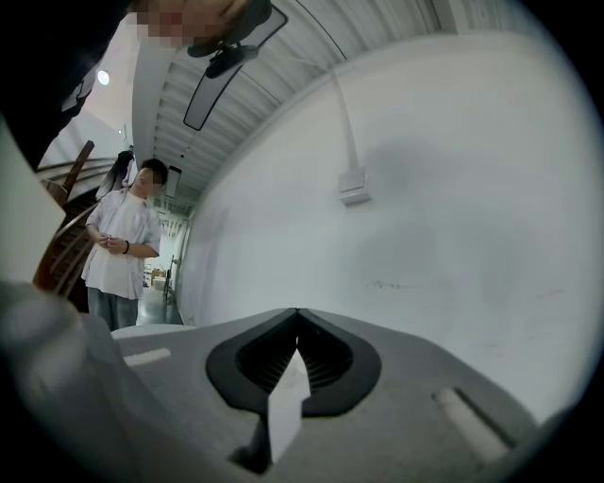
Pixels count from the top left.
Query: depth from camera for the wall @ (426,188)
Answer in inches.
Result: The depth is 10.4 in.
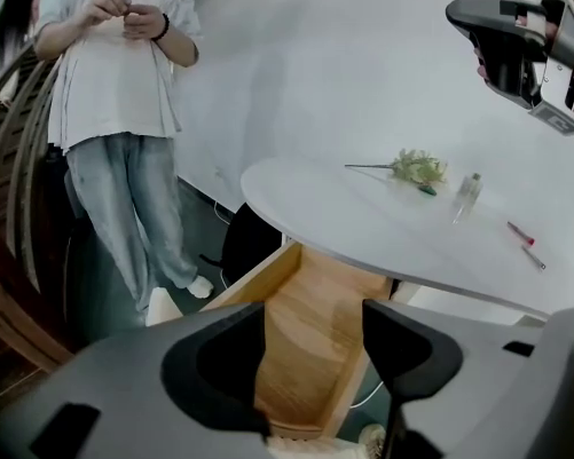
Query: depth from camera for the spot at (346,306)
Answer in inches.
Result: The depth is 13.7 in.
